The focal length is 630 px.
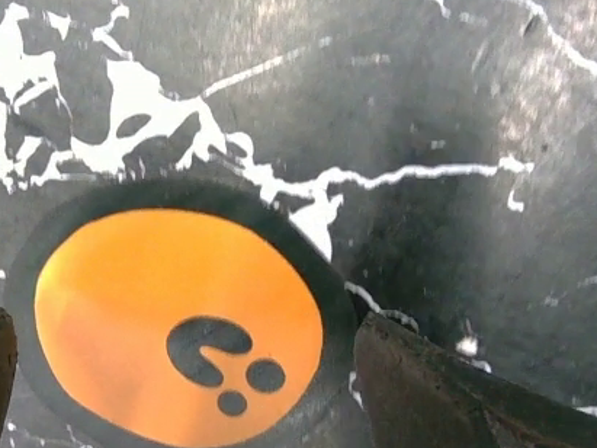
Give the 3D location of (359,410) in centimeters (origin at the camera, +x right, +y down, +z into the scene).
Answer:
(1.5, 4.7, 16.1)

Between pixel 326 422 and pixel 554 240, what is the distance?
6.9 centimetres

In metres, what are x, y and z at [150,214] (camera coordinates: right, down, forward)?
(-0.037, -0.002, 0.151)

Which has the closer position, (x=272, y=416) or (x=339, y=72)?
(x=339, y=72)

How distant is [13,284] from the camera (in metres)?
0.159

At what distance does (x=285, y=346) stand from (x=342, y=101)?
0.200 ft

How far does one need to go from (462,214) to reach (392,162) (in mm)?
19

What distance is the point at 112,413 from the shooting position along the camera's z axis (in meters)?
0.166

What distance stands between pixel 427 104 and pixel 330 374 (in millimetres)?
68

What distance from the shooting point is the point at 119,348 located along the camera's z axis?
0.161 m

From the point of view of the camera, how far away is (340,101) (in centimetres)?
14.2

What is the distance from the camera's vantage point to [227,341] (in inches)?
6.23

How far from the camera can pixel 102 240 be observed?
15.4 centimetres

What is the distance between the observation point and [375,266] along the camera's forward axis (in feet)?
0.496

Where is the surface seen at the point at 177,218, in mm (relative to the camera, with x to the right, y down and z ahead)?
(-30, -1, 151)

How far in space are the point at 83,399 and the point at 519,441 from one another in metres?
0.123

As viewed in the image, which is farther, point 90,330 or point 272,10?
point 90,330

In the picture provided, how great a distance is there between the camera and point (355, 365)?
0.155 metres

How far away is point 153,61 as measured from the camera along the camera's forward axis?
5.61 inches

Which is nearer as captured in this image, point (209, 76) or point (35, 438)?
point (209, 76)

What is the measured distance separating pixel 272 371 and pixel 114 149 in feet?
0.224
